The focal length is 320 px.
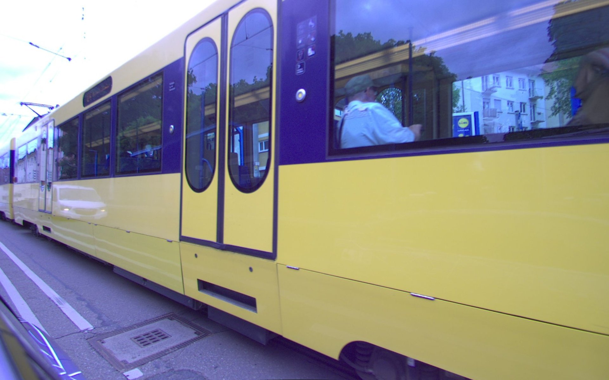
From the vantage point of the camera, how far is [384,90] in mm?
1777

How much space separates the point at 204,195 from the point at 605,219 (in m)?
2.74

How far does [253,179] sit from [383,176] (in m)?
0.98

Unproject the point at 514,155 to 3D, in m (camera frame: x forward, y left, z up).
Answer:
(1.36, -0.93, 0.14)

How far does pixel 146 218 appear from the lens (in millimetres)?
3759

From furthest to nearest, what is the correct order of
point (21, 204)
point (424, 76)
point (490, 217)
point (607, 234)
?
point (21, 204), point (424, 76), point (490, 217), point (607, 234)

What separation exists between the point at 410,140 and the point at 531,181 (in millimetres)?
574

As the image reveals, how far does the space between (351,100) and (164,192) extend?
7.81ft

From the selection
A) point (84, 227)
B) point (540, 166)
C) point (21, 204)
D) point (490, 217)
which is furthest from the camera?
point (21, 204)

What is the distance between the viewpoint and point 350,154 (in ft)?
6.07

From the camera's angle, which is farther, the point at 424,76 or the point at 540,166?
the point at 424,76

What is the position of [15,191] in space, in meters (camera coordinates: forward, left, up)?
(10.26, 9.21, -0.09)

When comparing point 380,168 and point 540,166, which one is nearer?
point 540,166

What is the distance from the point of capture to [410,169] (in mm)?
1623

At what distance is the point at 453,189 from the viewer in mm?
1512

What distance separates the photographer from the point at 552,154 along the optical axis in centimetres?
130

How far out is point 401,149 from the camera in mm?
1699

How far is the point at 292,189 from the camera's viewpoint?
2.28 metres

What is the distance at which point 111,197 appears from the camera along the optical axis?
15.0ft

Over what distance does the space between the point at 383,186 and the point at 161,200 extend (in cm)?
272

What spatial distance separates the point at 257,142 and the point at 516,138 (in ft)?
4.89

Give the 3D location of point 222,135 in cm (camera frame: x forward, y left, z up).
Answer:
(280, 68, 46)
